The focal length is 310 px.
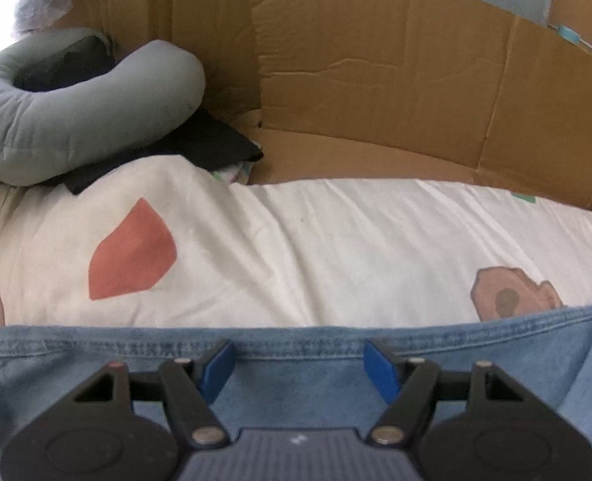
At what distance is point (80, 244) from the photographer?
159mm

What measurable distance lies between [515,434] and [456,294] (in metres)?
0.153

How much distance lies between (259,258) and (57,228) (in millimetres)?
148

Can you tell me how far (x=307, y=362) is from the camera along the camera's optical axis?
14.5 cm

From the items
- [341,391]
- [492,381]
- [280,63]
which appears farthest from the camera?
[280,63]

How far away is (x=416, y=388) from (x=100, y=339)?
6.09 inches

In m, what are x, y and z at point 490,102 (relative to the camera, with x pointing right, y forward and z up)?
(0.202, 0.252, 0.152)

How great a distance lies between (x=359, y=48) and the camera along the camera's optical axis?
0.947ft

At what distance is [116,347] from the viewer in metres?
0.136

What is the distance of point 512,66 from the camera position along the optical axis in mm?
211

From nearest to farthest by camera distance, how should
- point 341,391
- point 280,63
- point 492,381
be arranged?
1. point 492,381
2. point 341,391
3. point 280,63

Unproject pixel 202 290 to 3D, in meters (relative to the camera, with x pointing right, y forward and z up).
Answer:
(-0.054, 0.171, -0.028)

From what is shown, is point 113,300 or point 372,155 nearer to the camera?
point 113,300

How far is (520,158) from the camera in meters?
0.273

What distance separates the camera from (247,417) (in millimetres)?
130

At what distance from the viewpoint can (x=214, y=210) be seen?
0.204 m

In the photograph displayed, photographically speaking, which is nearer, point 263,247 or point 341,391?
point 341,391

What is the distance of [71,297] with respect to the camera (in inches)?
5.70

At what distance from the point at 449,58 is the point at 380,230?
208 mm

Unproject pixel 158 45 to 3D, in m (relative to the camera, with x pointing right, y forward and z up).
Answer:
(-0.131, 0.227, 0.188)

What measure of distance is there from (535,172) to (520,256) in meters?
0.155

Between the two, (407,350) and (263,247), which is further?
(263,247)

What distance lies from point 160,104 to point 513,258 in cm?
30.5
